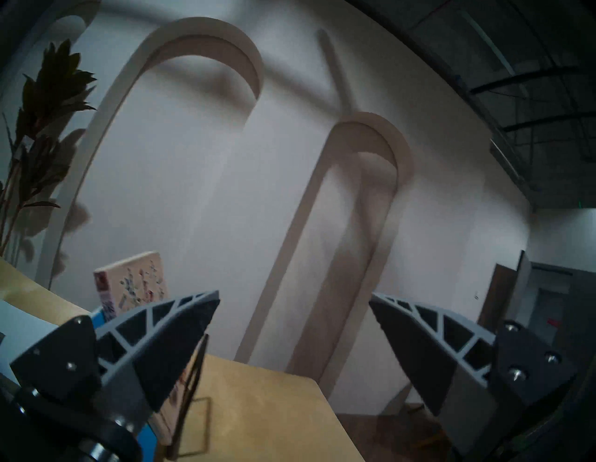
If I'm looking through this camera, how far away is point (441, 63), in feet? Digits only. 5.7
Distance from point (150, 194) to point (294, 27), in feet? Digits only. 4.8
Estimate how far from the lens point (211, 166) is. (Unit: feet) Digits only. 4.6
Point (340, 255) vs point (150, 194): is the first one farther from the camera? yes
